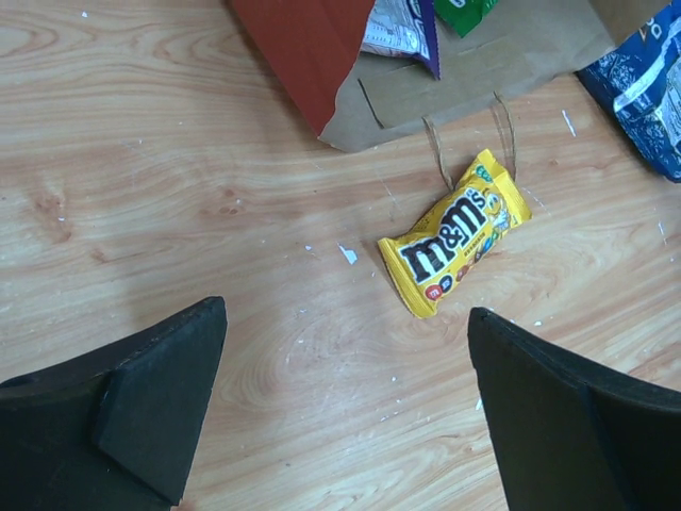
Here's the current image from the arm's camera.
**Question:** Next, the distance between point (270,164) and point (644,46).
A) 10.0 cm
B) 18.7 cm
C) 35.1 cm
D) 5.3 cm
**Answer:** C

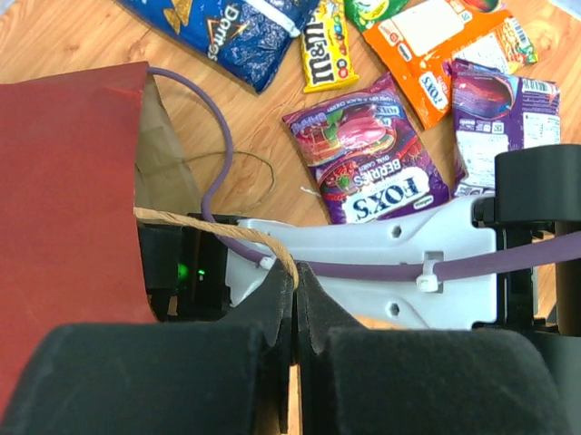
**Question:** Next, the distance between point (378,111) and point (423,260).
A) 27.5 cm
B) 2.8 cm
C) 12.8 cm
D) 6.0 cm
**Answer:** A

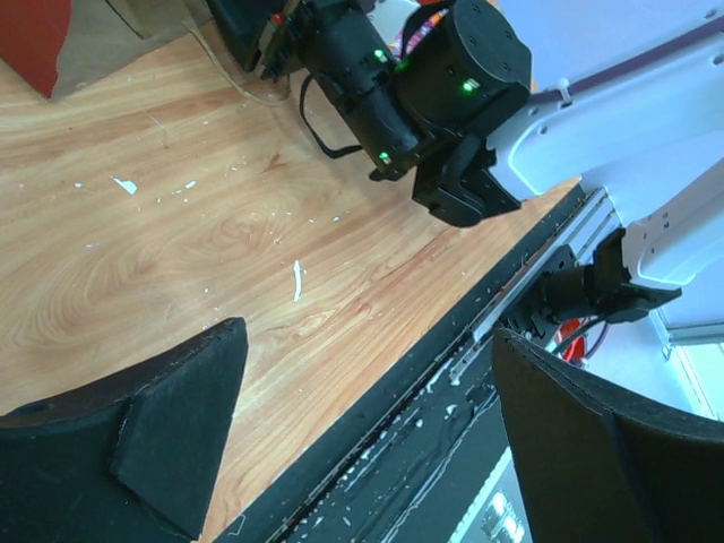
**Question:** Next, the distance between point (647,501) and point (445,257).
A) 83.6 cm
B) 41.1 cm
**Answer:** B

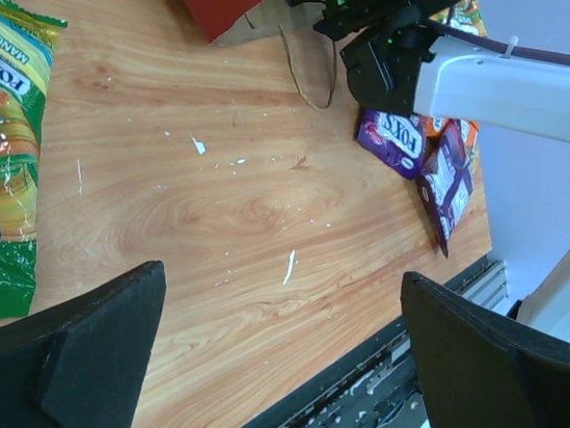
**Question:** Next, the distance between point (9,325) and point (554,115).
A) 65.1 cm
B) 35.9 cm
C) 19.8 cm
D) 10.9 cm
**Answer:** B

